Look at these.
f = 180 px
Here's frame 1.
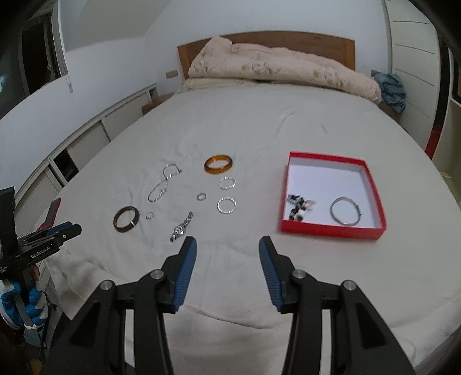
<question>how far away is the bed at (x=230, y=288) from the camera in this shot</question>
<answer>24.1 cm</answer>
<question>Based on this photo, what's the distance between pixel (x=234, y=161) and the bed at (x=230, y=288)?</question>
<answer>32.1 cm</answer>
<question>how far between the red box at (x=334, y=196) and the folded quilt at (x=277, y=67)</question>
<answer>119.0 cm</answer>
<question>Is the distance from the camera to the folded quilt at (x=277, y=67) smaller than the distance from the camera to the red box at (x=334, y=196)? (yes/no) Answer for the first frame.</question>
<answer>no</answer>
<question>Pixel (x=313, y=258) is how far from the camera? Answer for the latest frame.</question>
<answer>25.0 cm</answer>
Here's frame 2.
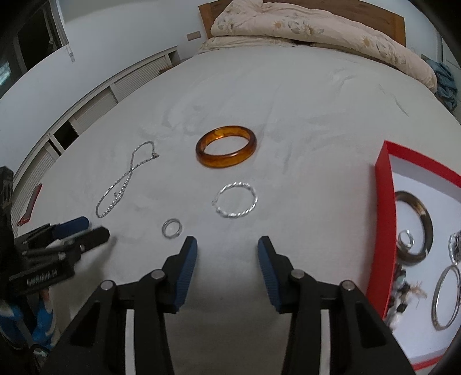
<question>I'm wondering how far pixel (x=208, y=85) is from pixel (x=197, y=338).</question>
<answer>48.8 cm</answer>
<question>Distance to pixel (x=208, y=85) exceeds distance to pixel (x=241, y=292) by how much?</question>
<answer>28.0 cm</answer>
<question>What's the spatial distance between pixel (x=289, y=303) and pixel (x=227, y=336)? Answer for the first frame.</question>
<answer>19.1 cm</answer>
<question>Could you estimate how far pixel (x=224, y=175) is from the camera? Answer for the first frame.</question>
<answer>43.0 cm</answer>
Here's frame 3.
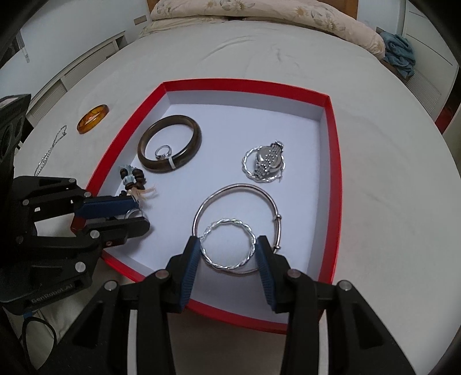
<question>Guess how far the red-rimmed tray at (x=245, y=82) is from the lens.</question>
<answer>16.3 cm</answer>
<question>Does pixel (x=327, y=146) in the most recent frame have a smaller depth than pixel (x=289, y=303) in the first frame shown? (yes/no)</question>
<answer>no</answer>
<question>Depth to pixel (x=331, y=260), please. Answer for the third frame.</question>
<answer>8.2 cm</answer>
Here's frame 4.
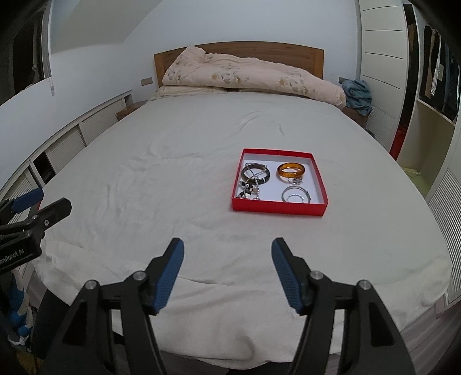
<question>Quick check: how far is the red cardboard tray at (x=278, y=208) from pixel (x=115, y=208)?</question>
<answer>40.1 cm</answer>
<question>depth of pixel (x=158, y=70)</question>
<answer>153.8 cm</answer>
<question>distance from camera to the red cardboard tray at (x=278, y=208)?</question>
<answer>34.6 cm</answer>
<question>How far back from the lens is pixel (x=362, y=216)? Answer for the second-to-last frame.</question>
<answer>12.4 cm</answer>
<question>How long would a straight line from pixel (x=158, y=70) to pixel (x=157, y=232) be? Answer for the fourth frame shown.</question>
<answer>200.9 cm</answer>
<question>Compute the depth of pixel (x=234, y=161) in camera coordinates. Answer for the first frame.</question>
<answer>46.6 cm</answer>
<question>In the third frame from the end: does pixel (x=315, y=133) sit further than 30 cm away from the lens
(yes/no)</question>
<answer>no</answer>
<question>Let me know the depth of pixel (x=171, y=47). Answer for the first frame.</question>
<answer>139.6 cm</answer>
